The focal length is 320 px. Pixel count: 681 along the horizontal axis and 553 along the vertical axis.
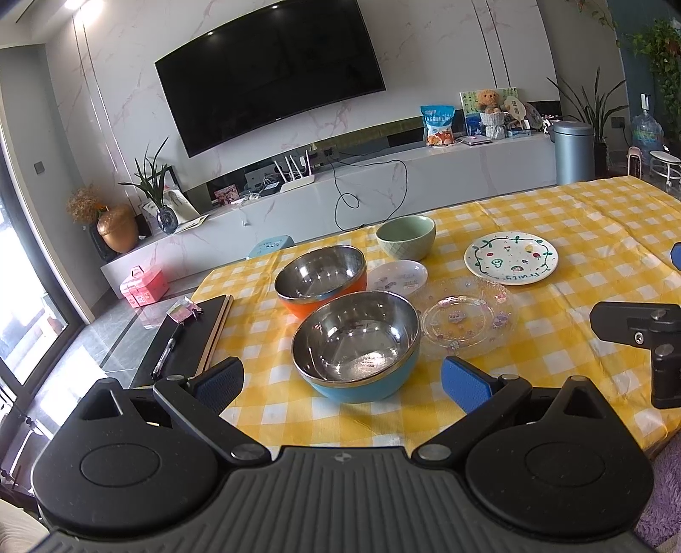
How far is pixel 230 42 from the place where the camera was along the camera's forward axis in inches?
49.58

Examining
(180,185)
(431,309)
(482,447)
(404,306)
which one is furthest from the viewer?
(180,185)

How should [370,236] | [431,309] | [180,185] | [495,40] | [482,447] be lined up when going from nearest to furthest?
[482,447] → [431,309] → [370,236] → [495,40] → [180,185]

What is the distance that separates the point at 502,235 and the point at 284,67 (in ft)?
4.885

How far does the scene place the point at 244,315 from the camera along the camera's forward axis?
0.507 metres

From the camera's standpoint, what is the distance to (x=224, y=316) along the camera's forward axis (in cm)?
50.5

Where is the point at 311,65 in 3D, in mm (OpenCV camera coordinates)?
(-154, -1130, 1356)

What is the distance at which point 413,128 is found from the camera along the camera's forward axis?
1.634 metres

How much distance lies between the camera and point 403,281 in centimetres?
45.3

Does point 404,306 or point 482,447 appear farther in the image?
point 404,306

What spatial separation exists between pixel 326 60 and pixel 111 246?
1.814 m

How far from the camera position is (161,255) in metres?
1.791

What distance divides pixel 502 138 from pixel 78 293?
3.000 metres

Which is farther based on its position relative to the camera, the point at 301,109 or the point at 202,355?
the point at 301,109

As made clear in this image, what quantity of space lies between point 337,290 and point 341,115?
1.550m

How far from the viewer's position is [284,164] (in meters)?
1.738

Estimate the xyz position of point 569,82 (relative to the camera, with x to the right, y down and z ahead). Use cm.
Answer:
(147.1, -130.3, 133.2)

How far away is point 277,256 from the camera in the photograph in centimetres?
66.9

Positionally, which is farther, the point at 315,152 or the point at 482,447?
the point at 315,152

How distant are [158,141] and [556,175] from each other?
2406 millimetres

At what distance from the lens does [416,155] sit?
153.9 cm

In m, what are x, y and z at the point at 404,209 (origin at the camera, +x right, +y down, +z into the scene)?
(0.332, -0.395, 1.625)

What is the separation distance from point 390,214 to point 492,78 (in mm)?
1057
